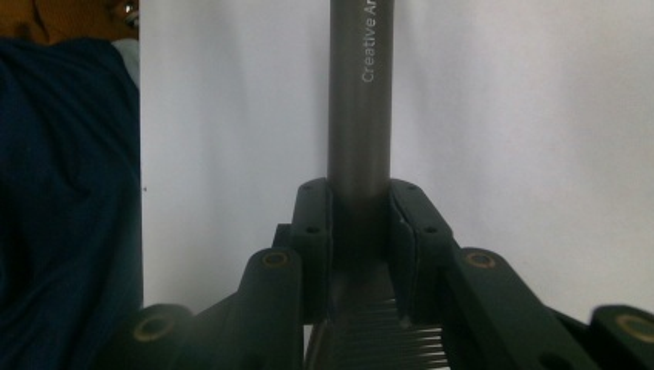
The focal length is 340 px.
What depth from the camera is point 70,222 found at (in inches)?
9.58

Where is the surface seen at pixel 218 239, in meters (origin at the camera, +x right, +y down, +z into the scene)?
(-0.053, 0.027, 0.165)

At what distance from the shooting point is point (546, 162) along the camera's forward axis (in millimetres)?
145

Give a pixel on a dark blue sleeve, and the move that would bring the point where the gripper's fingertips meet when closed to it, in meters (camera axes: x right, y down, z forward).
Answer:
(68,191), offset (-0.198, -0.001, 0.131)

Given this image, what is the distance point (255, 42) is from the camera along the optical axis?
6.75 inches

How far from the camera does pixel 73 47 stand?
295 mm

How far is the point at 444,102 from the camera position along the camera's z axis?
154 millimetres

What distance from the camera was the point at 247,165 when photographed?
166mm

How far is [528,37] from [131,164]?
0.264 metres

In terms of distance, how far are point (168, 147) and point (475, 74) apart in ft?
0.507

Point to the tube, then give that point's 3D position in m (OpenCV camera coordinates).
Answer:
(358, 100), at (0.008, -0.020, 0.079)

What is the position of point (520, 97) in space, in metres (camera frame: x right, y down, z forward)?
(0.087, -0.039, 0.149)

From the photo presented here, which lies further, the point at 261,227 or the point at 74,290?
the point at 74,290

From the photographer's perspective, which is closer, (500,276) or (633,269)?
(500,276)

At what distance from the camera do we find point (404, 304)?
7.4 cm

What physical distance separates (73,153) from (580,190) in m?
0.318

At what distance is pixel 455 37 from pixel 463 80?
0.021m

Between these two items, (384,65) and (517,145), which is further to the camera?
(517,145)

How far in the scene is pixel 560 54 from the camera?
0.148 m
